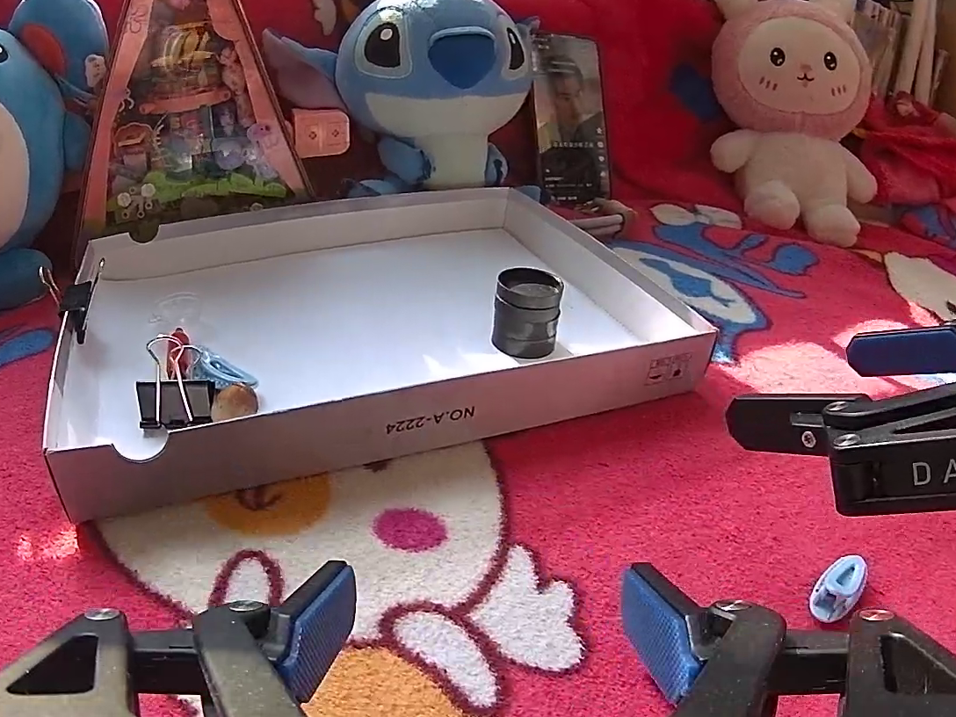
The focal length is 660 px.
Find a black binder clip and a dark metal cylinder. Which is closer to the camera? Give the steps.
Black binder clip: at (172, 402), depth ≈ 25.2 cm
Dark metal cylinder: at (528, 311), depth ≈ 31.5 cm
Depths: 25.2 < 31.5
Closer to the camera: black binder clip
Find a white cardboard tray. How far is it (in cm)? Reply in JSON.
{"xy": [409, 424], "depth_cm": 25.0}
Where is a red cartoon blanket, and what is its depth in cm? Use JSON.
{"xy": [584, 477], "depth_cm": 26.5}
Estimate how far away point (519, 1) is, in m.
0.496
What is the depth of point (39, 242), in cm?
36.3
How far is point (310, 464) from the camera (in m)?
0.242
